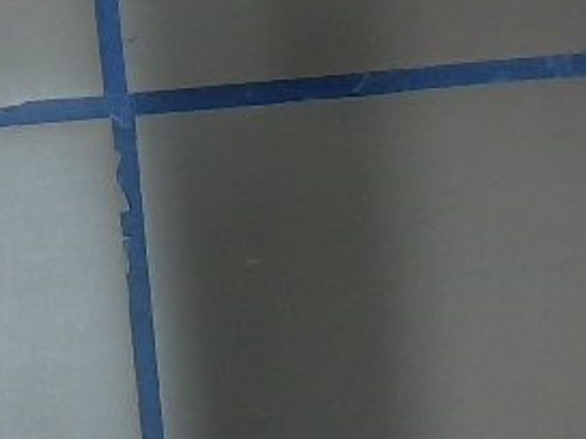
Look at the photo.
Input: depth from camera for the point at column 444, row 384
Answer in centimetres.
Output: 46.9 cm
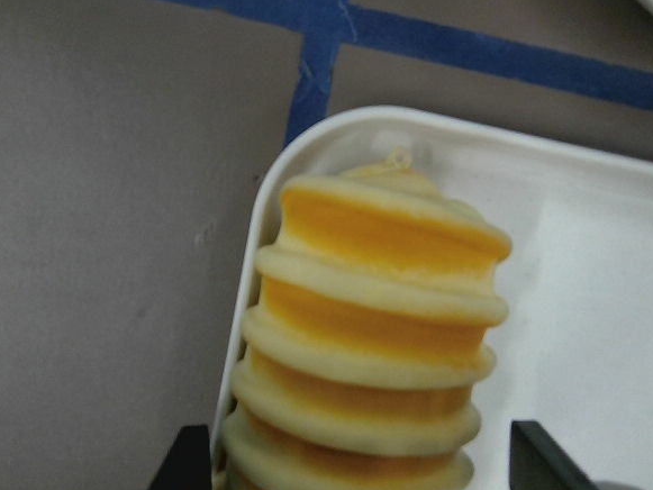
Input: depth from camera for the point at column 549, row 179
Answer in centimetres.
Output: 14.8 cm
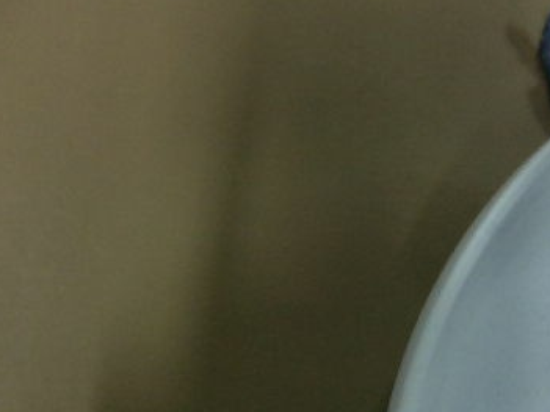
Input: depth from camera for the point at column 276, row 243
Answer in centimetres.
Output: 19.4 cm
